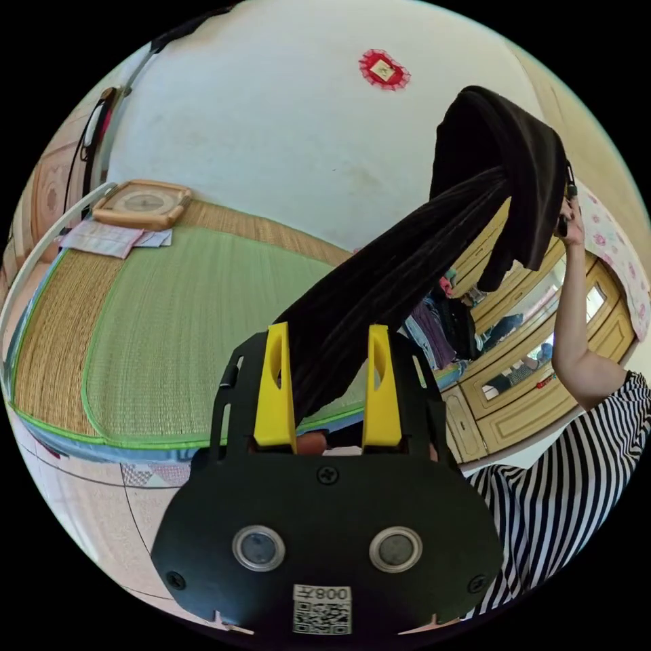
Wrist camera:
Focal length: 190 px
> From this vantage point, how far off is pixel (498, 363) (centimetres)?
126.4 centimetres
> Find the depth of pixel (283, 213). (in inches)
37.7 inches
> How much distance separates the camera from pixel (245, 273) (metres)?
0.607 metres
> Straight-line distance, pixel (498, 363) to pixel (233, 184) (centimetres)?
228.1 centimetres
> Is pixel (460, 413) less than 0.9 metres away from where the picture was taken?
No
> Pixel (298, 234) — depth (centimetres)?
104.1 centimetres
